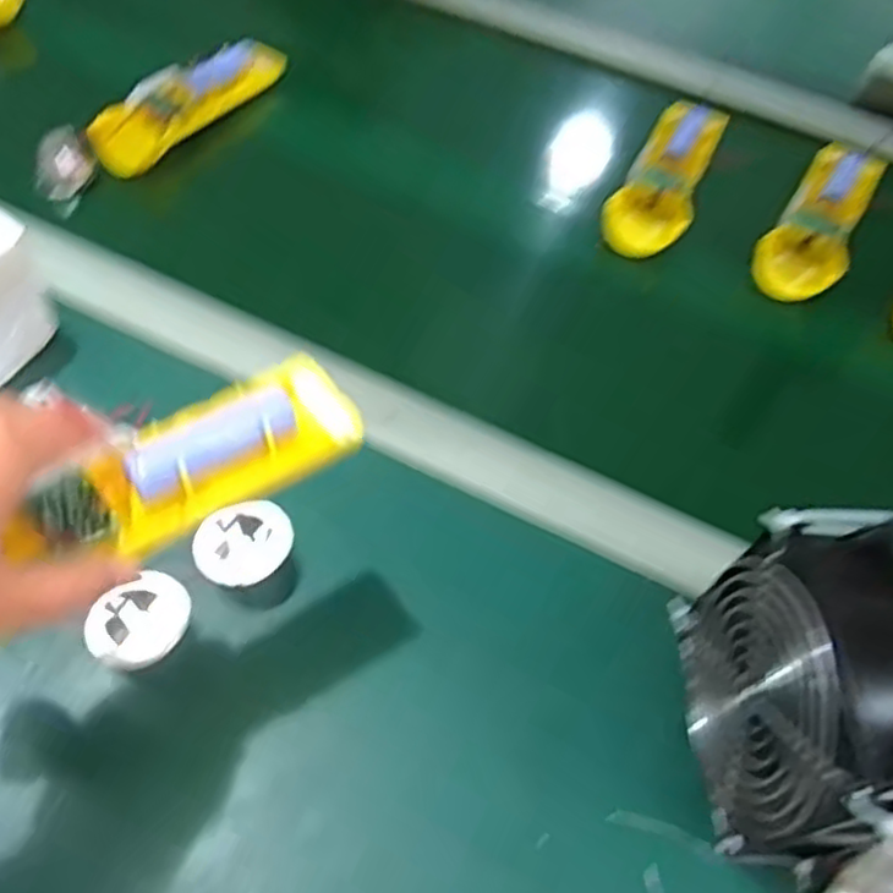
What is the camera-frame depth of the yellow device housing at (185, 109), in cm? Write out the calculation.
Edges: (97, 165), (271, 47)
Physical size across the view ≈ 15.9 cm
Apparent size = sqrt((271 - 97)^2 + (165 - 47)^2) = 210 px
Focal length ≈ 810 px
Depth = focal length * physical size / apparent size = 810 * 15.9 / 210 = 61.3 cm
